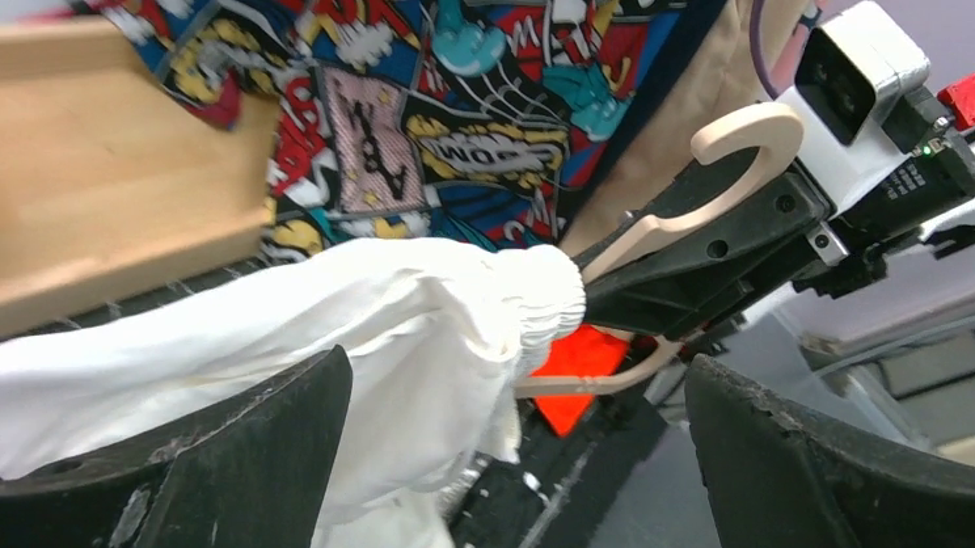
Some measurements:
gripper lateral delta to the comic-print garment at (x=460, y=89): 4.9 centimeters left
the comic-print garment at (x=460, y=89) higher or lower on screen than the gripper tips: higher
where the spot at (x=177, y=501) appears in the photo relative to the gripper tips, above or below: below
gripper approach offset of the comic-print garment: 34.8 centimeters
